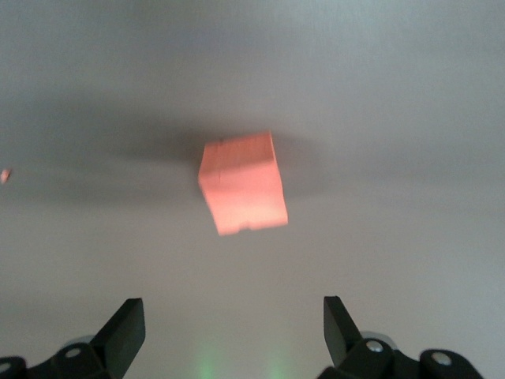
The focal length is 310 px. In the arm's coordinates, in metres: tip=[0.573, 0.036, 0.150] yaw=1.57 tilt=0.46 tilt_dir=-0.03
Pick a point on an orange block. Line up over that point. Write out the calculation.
Orange block: at (239, 177)
Going straight down, the gripper lands at: (241, 197)
Error right in the picture ≈ -0.001 m
Error up in the picture ≈ 0.019 m
Picture right, in the arm's axes = (cos(yaw), sin(yaw)) = (cos(1.57), sin(1.57)) = (0.001, 1.000)
Picture up, in the arm's axes = (-sin(yaw), cos(yaw)) = (-1.000, 0.001)
Move = error right * picture right + error up * picture up = -0.001 * (0.001, 1.000) + 0.019 * (-1.000, 0.001) = (-0.019, -0.001) m
Target = tip + move = (0.573, 0.036) + (-0.019, -0.001) = (0.554, 0.035) m
Distance to move = sqrt((-0.019)^2 + (-0.001)^2) = 0.019 m
Lined up to begin with (within 0.02 m)? 0.019 < 0.02, so yes
